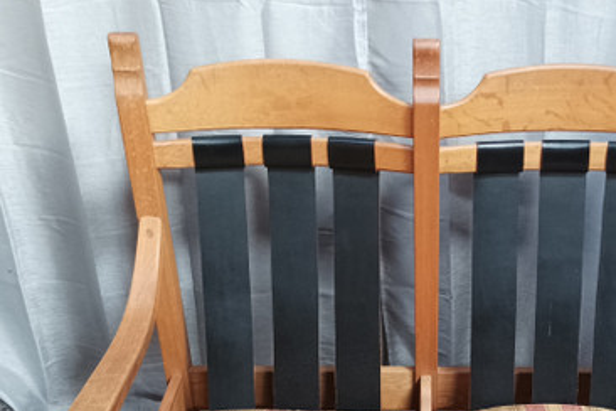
Input: depth from camera for the bench backrest at pixel (x=288, y=223)
Answer in m. Format: JSON
Output: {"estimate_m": 2.43}
Input: what is distance between the point at (x=98, y=115) and the bench backrest at pixel (x=288, y=223)
Answer in m. Format: JSON
Output: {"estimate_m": 0.50}
Input: I want to know how far the point at (x=261, y=112) is from the camera. Answer in m. Format: JSON
Output: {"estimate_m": 2.35}
Input: Need depth of the point at (x=256, y=105) from the camera. Answer in m. Format: JSON
Output: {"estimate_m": 2.35}
